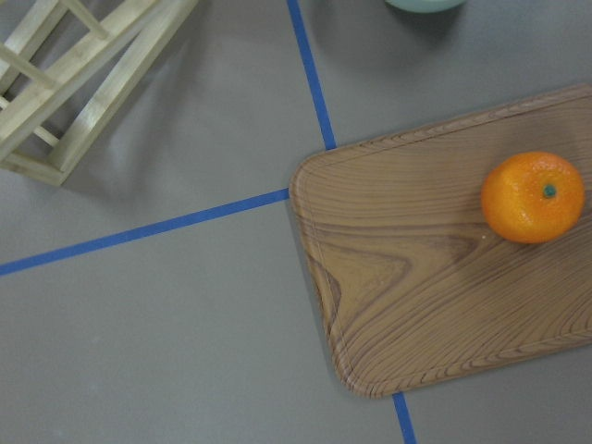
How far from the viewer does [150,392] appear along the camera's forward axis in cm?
38.4

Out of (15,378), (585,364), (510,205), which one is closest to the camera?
(510,205)

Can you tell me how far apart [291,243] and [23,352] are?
0.266 metres

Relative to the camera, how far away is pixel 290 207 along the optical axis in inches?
15.38

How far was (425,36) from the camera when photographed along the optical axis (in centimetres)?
39.8

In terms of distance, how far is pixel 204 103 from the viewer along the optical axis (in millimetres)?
404

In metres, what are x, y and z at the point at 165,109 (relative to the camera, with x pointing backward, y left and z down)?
(-0.405, 0.124, -0.108)

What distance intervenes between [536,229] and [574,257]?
7.5cm

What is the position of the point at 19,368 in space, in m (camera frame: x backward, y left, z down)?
(-0.393, 0.254, 0.132)

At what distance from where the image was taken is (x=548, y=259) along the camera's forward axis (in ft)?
1.195

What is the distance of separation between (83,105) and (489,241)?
1.280 feet

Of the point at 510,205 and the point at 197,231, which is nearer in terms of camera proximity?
the point at 510,205

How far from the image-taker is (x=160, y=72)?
40.8 cm

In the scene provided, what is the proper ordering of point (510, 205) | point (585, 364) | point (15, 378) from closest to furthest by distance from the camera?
point (510, 205)
point (585, 364)
point (15, 378)

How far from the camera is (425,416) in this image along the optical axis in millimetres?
369

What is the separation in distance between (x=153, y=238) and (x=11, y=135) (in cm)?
13.6

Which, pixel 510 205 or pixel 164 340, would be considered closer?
pixel 510 205

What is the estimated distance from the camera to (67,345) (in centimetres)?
39.1

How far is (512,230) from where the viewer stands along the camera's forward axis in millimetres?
330

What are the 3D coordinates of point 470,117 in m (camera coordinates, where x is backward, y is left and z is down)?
(-0.378, -0.153, -0.094)

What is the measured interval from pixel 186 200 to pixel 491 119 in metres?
0.282

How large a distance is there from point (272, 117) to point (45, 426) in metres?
0.349

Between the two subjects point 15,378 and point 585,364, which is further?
point 15,378
